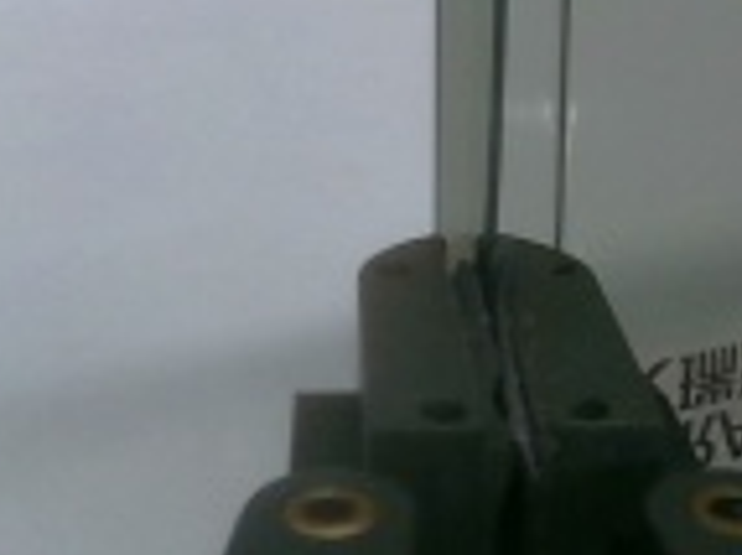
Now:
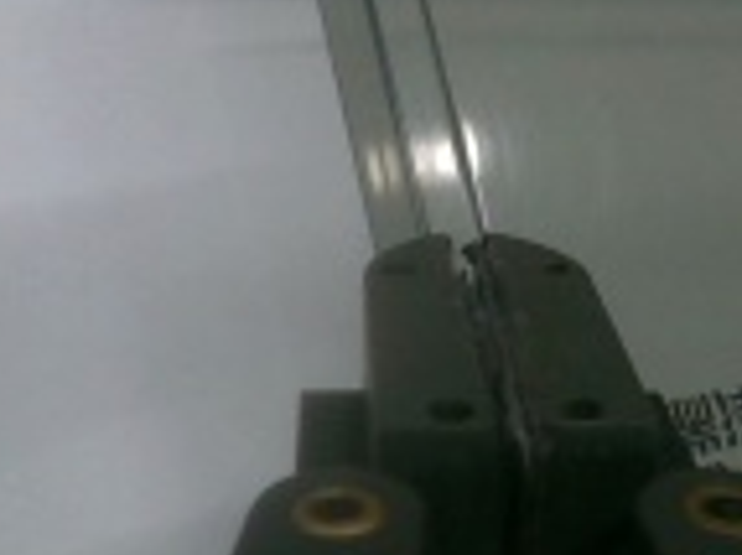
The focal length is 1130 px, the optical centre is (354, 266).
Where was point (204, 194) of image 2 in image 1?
[178, 272]
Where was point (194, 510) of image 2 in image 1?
[178, 538]
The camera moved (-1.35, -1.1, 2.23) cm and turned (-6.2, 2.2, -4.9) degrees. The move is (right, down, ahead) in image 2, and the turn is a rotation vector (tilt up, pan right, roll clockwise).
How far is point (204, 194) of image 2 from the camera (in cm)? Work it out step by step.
Match in image 1: (178, 272)
Lens distortion: small
Corrected for the turn = (178, 272) rotated by (6.2, -2.2, 4.9) degrees = (137, 132)
Shift in x = 137 - 204 = -67 px
Pixels from centre = 137 - 354 = -217 px
Depth = (focal length × move right - pixels from centre × move ahead) / shift = (1130 × (-1.35) - (-217) × 2.23) / (-67) = (-1525.5 - (-483.91)) / (-67) = -1041.59 / (-67) = 15.5 cm
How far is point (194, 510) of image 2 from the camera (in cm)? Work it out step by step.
Match in image 1: (178, 538)
Lens distortion: small
Corrected for the turn = (178, 538) rotated by (6.2, -2.2, 4.9) degrees = (120, 395)
Shift in y = 395 - 510 = -115 px
Pixels from centre = 395 - 266 = 129 px
Depth = (focal length × move down - pixels from centre × move ahead) / shift = (1130 × (-1.1) - 129 × 2.23) / (-115) = (-1243 - 287.67) / (-115) = -1530.67 / (-115) = 13.3 cm
